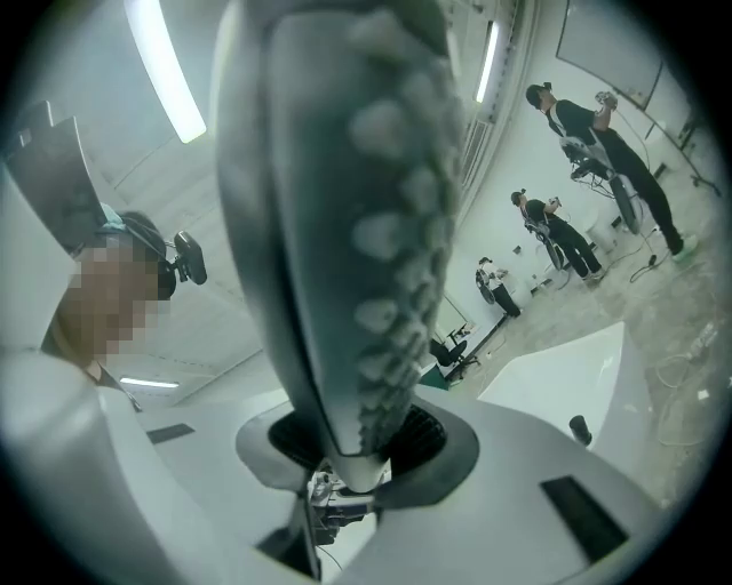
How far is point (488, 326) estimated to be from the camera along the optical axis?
3316 mm

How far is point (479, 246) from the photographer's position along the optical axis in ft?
12.376

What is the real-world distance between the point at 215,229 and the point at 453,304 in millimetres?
4307

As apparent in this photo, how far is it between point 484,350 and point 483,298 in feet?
4.373

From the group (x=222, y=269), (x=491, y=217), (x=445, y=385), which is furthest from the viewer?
(x=491, y=217)

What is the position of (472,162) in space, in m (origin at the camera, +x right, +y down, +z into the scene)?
(1.927, -2.324, 2.304)

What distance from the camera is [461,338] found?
3312mm

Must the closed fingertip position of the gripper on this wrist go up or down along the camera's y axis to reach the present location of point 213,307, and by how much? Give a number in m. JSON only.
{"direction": "down", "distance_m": 0.136}

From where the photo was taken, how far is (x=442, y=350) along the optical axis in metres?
3.013

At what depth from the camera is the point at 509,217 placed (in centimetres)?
272.9

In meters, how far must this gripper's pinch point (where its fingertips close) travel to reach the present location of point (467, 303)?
4.256

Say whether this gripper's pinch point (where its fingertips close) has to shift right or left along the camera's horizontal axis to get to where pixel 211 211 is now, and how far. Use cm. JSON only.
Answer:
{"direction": "left", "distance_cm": 138.3}

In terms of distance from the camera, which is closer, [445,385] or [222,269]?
[222,269]

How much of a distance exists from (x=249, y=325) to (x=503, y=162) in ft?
17.981

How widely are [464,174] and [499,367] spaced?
10.886 feet

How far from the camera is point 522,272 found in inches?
119.97

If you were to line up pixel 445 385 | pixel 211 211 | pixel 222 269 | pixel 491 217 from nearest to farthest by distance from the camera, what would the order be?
pixel 211 211
pixel 222 269
pixel 445 385
pixel 491 217

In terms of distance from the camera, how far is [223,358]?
283.3 cm

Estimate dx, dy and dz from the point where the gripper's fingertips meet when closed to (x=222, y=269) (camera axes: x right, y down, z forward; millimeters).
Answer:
(-1628, -343, 1554)

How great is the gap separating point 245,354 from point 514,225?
618.3 centimetres

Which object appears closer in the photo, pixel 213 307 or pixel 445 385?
pixel 213 307

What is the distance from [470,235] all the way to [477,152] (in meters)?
2.115

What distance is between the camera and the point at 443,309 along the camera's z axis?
369.7 centimetres

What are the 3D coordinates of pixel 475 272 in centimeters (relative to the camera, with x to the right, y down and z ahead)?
(283.1, -54.9, 392.5)

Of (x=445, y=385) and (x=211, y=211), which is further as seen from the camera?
(x=445, y=385)

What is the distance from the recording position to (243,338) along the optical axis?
282.2 centimetres

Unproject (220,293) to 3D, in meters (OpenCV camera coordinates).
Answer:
(-1.752, -0.012, 1.751)
